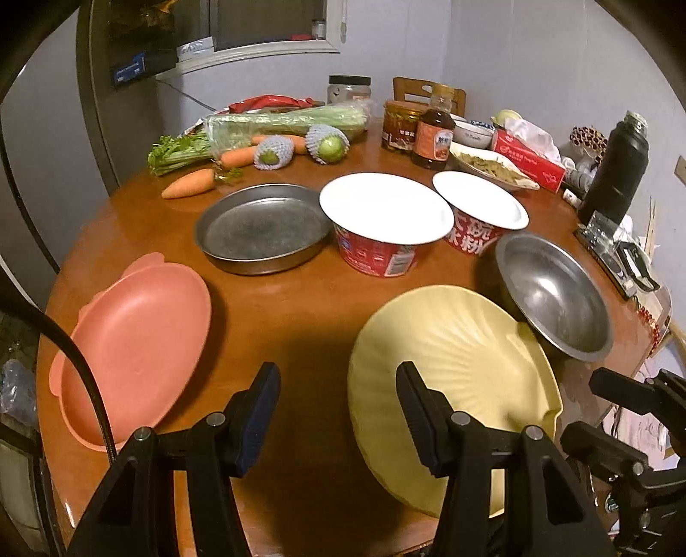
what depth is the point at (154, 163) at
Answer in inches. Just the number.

12.6

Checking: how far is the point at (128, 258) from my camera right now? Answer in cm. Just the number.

22.6

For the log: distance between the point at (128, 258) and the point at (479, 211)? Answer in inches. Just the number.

16.2

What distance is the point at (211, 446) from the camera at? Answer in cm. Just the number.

6.0

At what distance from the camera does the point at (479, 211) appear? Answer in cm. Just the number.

26.8

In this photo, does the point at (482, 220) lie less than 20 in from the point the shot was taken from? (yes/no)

yes

